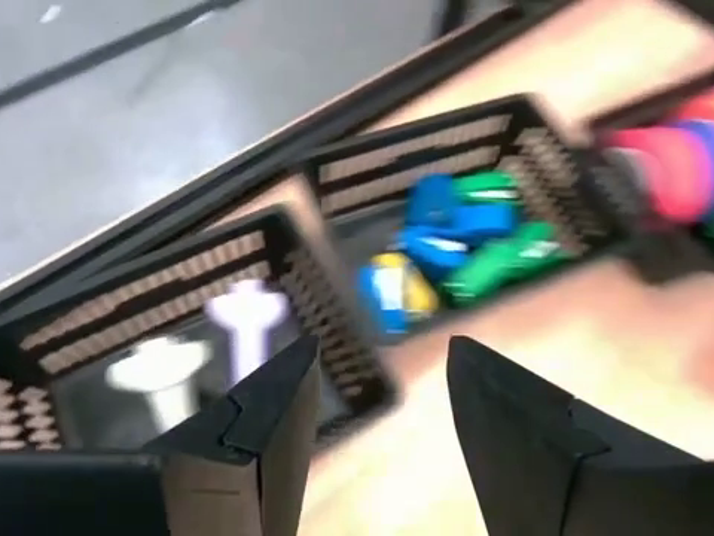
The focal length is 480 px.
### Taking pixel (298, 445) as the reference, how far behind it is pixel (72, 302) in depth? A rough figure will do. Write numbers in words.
thirteen centimetres

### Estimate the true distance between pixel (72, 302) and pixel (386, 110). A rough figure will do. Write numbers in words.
twenty-three centimetres

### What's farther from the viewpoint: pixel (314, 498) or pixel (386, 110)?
pixel (386, 110)

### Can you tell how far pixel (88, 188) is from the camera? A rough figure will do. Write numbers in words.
one hundred twenty-four centimetres

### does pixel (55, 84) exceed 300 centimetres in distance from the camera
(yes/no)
no

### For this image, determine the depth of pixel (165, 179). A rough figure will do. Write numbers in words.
one hundred twenty-eight centimetres

